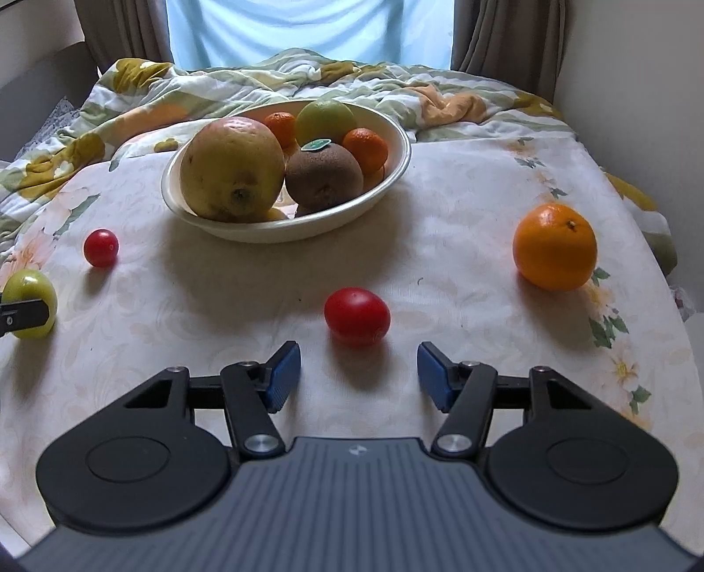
Q: Trimming the picture from its left side, which would disappear sooner: the small red tomato at <357, 316> or the orange at <553, 241>?
A: the small red tomato
Q: Suppose the orange at <553, 241> stays put and the small red tomato at <357, 316> is blown toward it. Would the small red tomato at <357, 316> drift to the right in the photo?
A: yes
